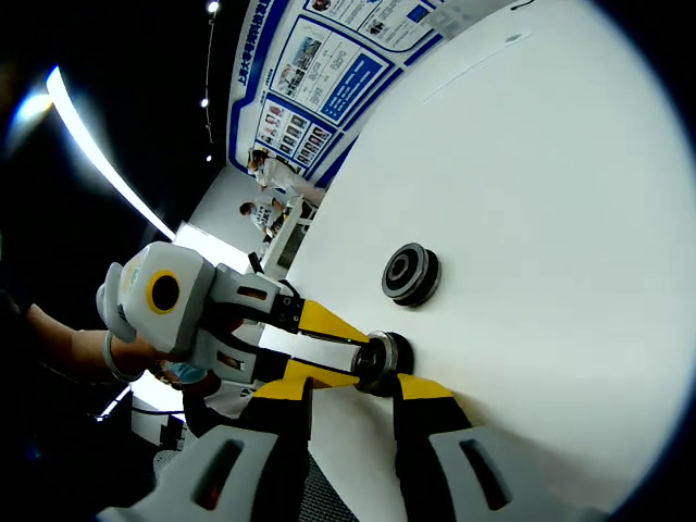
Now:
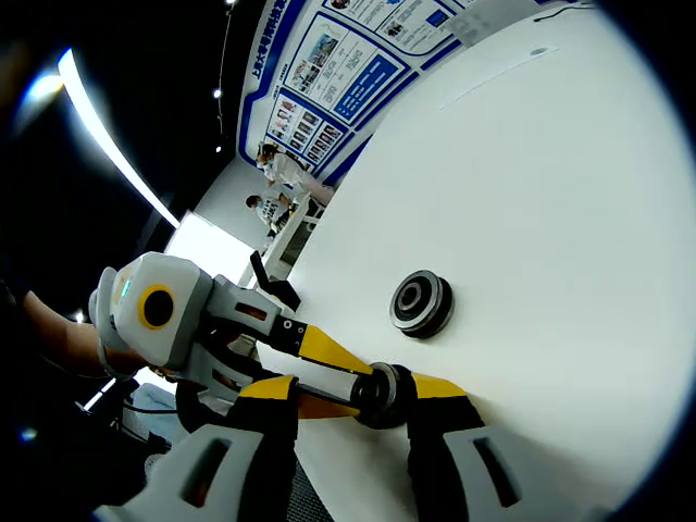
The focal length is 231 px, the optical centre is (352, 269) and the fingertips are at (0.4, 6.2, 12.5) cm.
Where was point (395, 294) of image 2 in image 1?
[386, 267]
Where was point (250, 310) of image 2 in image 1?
[251, 292]
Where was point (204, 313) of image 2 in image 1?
[208, 300]
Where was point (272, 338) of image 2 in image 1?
[273, 316]
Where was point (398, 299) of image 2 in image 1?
[389, 271]
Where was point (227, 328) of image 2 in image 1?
[230, 314]
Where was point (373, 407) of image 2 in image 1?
[371, 375]
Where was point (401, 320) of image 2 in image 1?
[392, 289]
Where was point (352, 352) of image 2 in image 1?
[349, 323]
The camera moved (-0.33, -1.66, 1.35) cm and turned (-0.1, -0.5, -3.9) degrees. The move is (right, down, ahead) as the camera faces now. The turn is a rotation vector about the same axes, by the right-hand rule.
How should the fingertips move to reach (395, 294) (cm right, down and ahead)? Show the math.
Same point in image 1: (386, 267)
Lens distortion: small
Corrected for the turn = (386, 267) rotated by (0.1, 0.5, 3.9) degrees = (388, 269)
Parallax in y = 269 - 294 = -25 px
Pixels from centre = 269 - 269 = 0 px
Depth = (focal length × move down - pixels from centre × move ahead) / parallax = (231 × (-1.66) - 0 × 1.35) / (-25) = (-383.46 - 0) / (-25) = -383.46 / (-25) = 15.3 cm
Right of the camera = (x - centre x) × depth / focal length = (395 - 352) × 15.3 / 231 = 2.8 cm
Down from the camera = (y - centre y) × depth / focal length = (294 - 269) × 15.3 / 231 = 1.7 cm
Offset = (right, down, depth) - fingertips = (2.8, 1.7, 15.3) - (0.4, 6.2, 12.5) = (2.4, -4.5, 2.8) cm
Is that point where the fingertips would close? no
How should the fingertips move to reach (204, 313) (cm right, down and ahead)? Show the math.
Same point in image 1: (208, 300)
Lens distortion: too large to triangulate
Estimated depth ≈ 14.2 cm
Right of the camera ≈ -10.8 cm
Down from the camera ≈ 3.2 cm
Offset = (right, down, depth) - fingertips = (-10.8, 3.2, 14.2) - (0.4, 6.2, 12.5) = (-11.2, -3.0, 1.7) cm
Is that point where the fingertips would close? no
